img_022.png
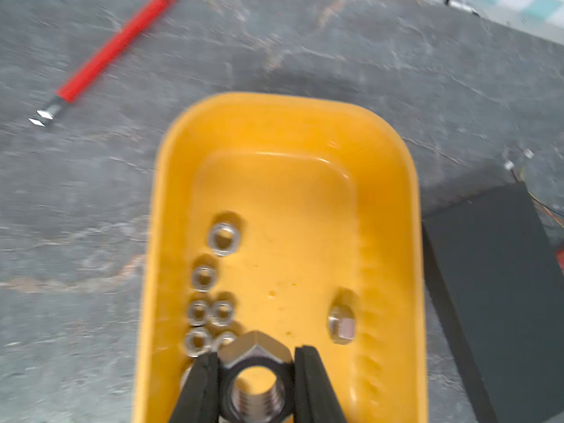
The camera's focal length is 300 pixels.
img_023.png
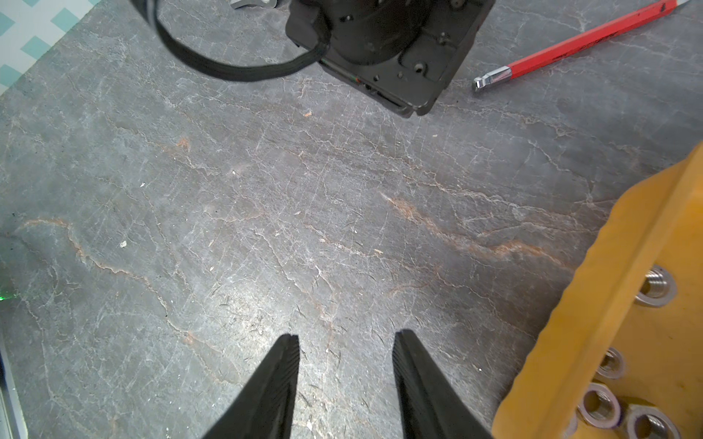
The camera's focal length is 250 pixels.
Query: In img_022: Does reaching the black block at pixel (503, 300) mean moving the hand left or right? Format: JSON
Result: {"value": "right"}
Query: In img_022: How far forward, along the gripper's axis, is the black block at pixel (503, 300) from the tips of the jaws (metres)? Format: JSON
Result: {"value_m": 0.119}
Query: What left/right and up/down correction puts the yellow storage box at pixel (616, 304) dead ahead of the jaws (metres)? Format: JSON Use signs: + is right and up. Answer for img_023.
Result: {"right_m": 0.118, "up_m": 0.006}
